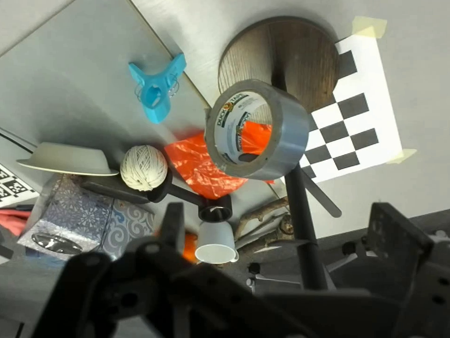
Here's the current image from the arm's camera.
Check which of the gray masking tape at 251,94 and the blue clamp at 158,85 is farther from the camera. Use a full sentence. Comparing the gray masking tape at 251,94 with the blue clamp at 158,85, the object at greater depth is the blue clamp.
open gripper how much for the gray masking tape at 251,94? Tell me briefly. The gray masking tape at 251,94 is roughly 11.4 cm across.
